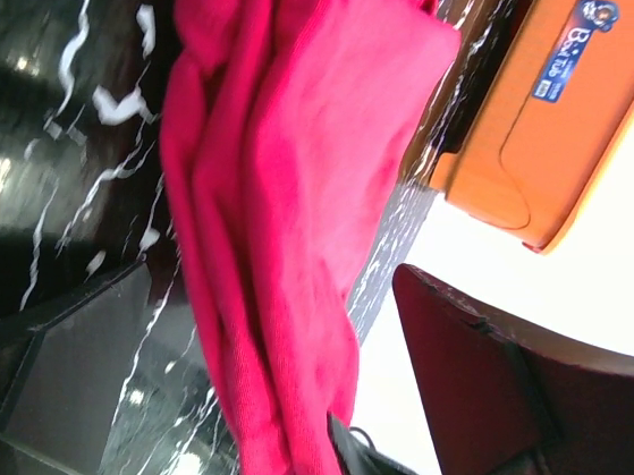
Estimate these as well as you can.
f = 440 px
### Is the red cloth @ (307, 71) inside 9.1 cm of the manipulator's finger tips? (yes/no)
yes

